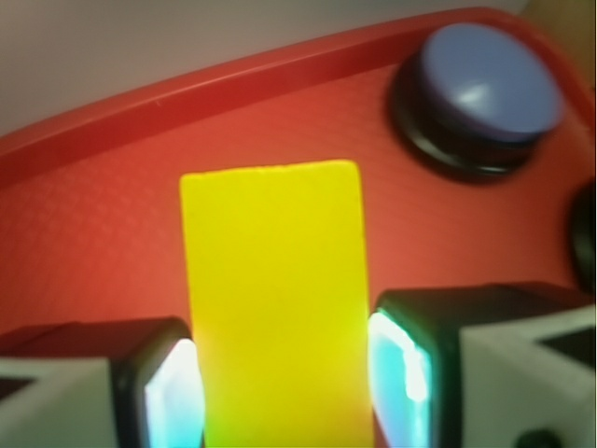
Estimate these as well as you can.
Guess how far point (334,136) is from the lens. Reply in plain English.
Estimated at 155 mm.
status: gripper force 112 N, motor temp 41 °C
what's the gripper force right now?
112 N
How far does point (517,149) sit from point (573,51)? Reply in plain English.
Best guess: 132 mm.
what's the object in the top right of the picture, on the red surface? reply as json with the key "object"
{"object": "round blue button with a black base"}
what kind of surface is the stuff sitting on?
it's all on a red surface with a raised edge, like a tray.
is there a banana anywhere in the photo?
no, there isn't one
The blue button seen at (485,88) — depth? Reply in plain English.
128 mm, roughly.
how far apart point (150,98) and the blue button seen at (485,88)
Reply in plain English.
Just about 151 mm.
